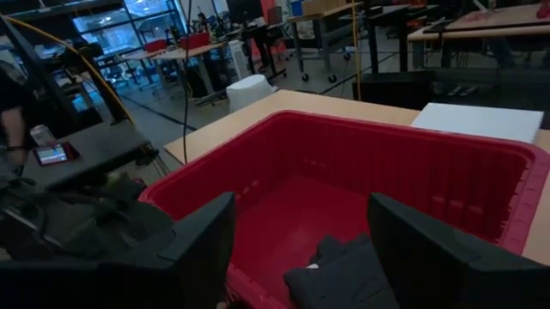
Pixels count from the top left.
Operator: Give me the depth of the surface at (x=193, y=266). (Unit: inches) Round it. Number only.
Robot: 3
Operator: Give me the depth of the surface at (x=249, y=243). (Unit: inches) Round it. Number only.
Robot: 26
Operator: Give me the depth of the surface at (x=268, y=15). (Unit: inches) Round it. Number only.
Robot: 167
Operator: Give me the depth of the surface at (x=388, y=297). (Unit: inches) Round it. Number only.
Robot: 17
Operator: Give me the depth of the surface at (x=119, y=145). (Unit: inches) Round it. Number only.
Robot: 44
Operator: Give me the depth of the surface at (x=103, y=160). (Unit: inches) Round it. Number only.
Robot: 40
